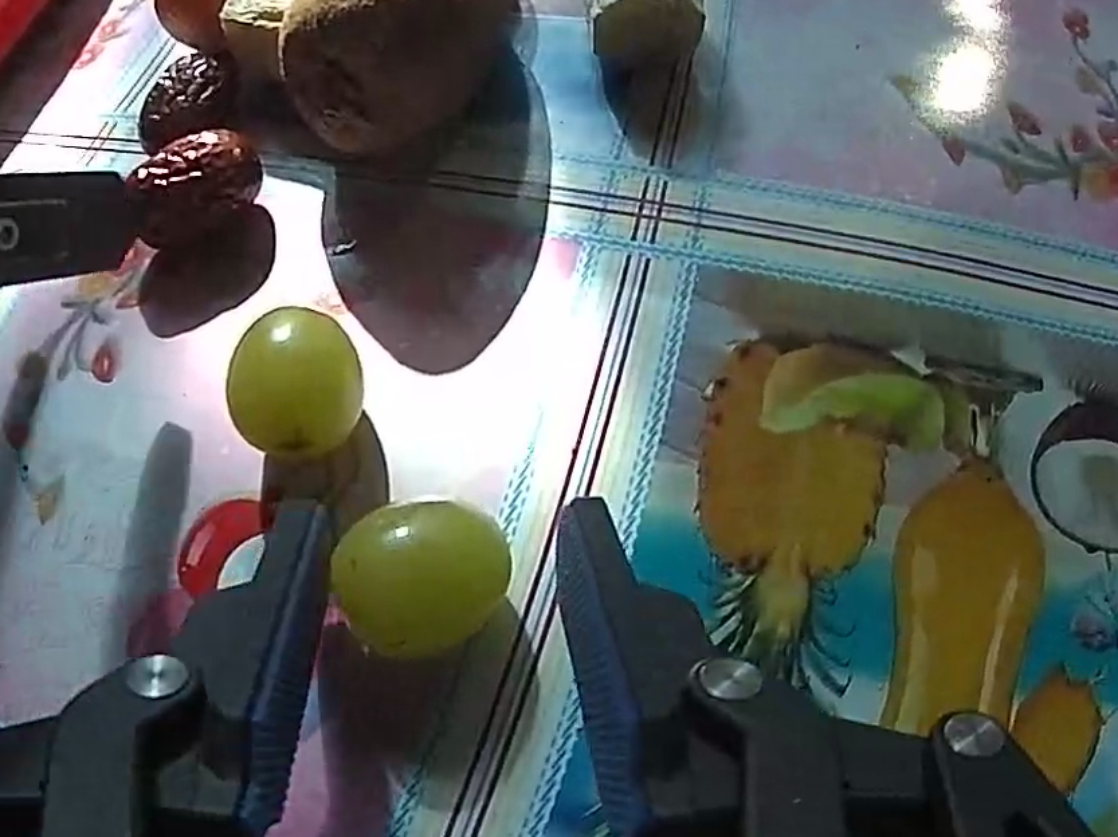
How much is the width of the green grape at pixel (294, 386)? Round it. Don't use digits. one inch
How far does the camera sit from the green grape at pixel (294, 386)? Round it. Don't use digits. five inches
